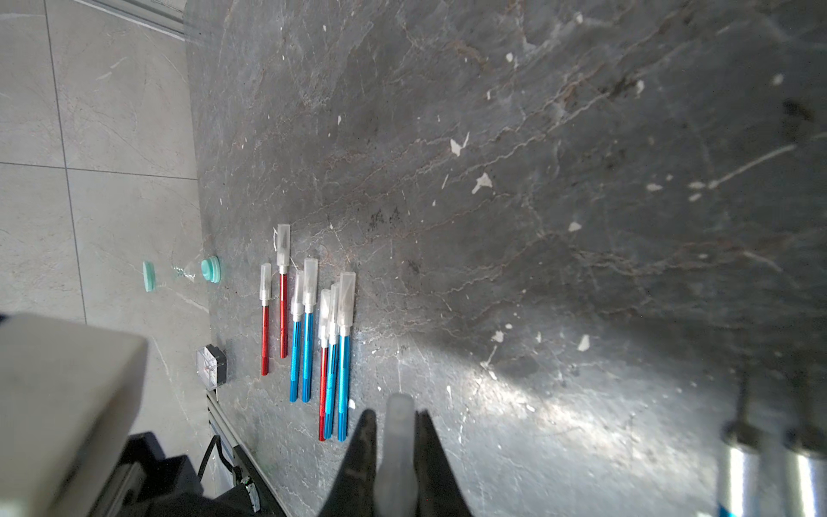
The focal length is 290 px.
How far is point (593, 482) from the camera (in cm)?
12.3
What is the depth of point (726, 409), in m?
0.094
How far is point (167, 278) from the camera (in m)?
0.591
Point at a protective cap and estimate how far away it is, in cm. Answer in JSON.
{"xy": [311, 264], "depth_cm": 26.0}
